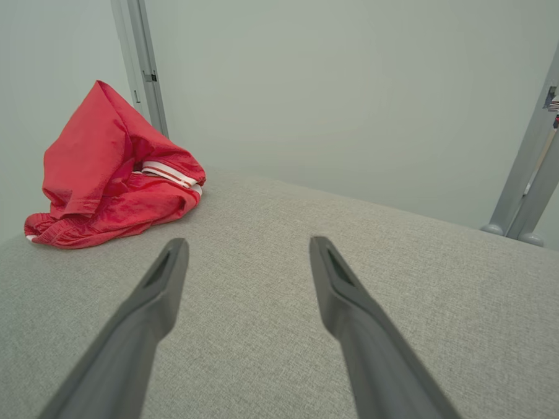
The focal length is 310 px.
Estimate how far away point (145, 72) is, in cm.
99.4
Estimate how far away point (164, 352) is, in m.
0.250
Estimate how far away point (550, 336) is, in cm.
23.1
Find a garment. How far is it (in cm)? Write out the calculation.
Pixel: (108, 179)
Opposite edges: (70, 248), (156, 130)
Apparent size = sqrt((156 - 70)^2 + (248 - 130)^2) = 146 px
True size: about 19.6 cm
Distance from the camera = focal length * true size / apparent size = 310 * 19.6 / 146 = 41.6 cm
